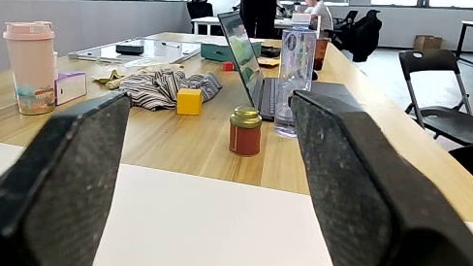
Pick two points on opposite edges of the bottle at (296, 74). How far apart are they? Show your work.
True span ≈ 5.6 cm
Endpoints: (279, 73), (311, 76)
Span in the image = √((311 - 279)² + (76 - 73)²) = 32 px
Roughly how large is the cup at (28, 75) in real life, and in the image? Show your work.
True span ≈ 18.5 cm
Endpoints: (28, 22), (29, 114)
Span in the image = √((29 - 28)² + (114 - 22)²) = 92 px
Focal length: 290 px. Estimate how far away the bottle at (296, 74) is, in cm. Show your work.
Distance from the camera = focal length · true span / span in the image = 290 · 5.6 / 32 = 50.8 cm
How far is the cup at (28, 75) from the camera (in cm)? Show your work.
Distance from the camera = focal length · true span / span in the image = 290 · 18.5 / 92 = 58.3 cm
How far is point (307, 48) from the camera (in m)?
0.525
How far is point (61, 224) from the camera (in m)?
0.062
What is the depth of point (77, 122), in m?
0.068
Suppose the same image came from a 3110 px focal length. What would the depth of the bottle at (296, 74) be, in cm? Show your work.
Distance from the camera = focal length · true span / span in the image = 3110 · 5.6 / 32 = 544.2 cm
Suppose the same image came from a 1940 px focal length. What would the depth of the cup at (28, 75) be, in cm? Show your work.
Distance from the camera = focal length · true span / span in the image = 1940 · 18.5 / 92 = 390.1 cm
